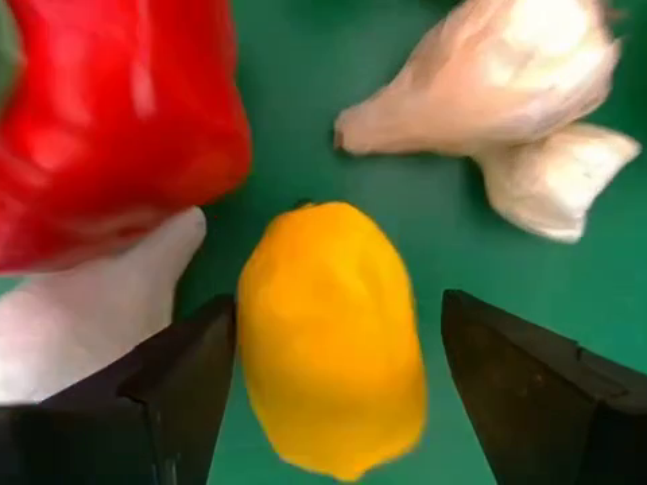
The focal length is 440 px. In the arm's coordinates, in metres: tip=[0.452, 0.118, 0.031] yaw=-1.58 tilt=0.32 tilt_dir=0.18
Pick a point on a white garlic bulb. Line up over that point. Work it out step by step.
White garlic bulb: at (549, 175)
Going straight down, the gripper lands at: (331, 316)
Error right in the image ≈ 0.054 m
Error up in the image ≈ 0.034 m
Image right, in the arm's axes = (cos(yaw), sin(yaw)) = (cos(-1.58), sin(-1.58)) = (-0.009, -1.000)
Image up, in the arm's axes = (-sin(yaw), cos(yaw)) = (1.000, -0.009)
Move = error right × image right + error up × image up = 0.054 × (-0.009, -1.000) + 0.034 × (1.000, -0.009) = (0.034, -0.054) m
New position = tip + move = (0.452, 0.118) + (0.034, -0.054) = (0.486, 0.064) m
Distance to move = √(0.034² + (-0.054)²) = 0.064 m
Lined up to begin with (within 0.02 m)? 0.064 ≥ 0.02, so no
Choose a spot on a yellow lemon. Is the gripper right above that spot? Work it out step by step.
Yellow lemon: at (330, 349)
Going straight down, the gripper lands at: (331, 316)
Error right in the image ≈ 0.000 m
Error up in the image ≈ -0.003 m
Image right, in the arm's axes = (cos(yaw), sin(yaw)) = (cos(-1.58), sin(-1.58)) = (-0.009, -1.000)
Image up, in the arm's axes = (-sin(yaw), cos(yaw)) = (1.000, -0.009)
Move = error right × image right + error up × image up = 0.000 × (-0.009, -1.000) + (-0.003) × (1.000, -0.009) = (-0.003, 0.000) m
New position = tip + move = (0.452, 0.118) + (-0.003, 0.000) = (0.449, 0.118) m
Distance to move = √((-0.003)² + 0.000²) = 0.003 m
Lined up (within 0.02 m)? 0.003 < 0.02, so yes
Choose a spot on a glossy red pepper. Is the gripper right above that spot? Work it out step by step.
Glossy red pepper: at (115, 148)
Going straight down, the gripper lands at: (331, 316)
Error right in the image ≈ -0.032 m
Error up in the image ≈ 0.034 m
Image right, in the arm's axes = (cos(yaw), sin(yaw)) = (cos(-1.58), sin(-1.58)) = (-0.009, -1.000)
Image up, in the arm's axes = (-sin(yaw), cos(yaw)) = (1.000, -0.009)
Move = error right × image right + error up × image up = -0.032 × (-0.009, -1.000) + 0.034 × (1.000, -0.009) = (0.034, 0.032) m
New position = tip + move = (0.452, 0.118) + (0.034, 0.032) = (0.486, 0.150) m
Distance to move = √(0.034² + 0.032²) = 0.047 m
Lined up (within 0.02 m)? 0.047 ≥ 0.02, so no
